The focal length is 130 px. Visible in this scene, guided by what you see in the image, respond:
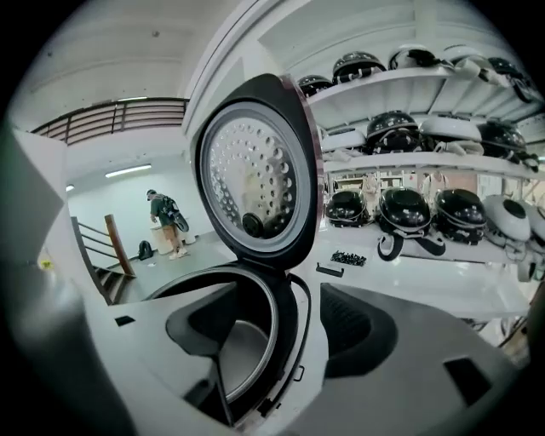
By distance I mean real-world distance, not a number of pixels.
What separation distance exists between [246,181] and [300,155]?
99 millimetres

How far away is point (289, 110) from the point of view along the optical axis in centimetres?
9.7

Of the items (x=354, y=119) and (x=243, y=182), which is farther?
(x=354, y=119)

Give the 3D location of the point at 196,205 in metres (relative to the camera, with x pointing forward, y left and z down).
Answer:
(3.868, 2.636, -0.564)

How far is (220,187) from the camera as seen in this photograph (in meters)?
0.231

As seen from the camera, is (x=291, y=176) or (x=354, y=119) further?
(x=354, y=119)

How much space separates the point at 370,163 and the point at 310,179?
633 millimetres

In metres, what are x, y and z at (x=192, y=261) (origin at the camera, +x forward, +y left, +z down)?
(2.411, 1.764, 0.838)

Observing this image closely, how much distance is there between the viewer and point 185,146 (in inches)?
92.80

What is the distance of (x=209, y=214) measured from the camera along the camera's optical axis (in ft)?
0.893

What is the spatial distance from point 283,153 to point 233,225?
0.174 metres

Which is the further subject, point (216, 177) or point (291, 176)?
point (216, 177)

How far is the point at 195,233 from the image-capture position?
3933 mm

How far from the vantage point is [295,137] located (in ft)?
0.362

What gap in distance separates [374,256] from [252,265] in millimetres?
827

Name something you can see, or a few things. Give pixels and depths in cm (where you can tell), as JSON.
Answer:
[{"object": "inner pot", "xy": [243, 349]}, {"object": "lid", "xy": [256, 170], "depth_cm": 16.7}]

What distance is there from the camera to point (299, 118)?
0.317ft

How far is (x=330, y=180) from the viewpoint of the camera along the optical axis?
4.070 feet
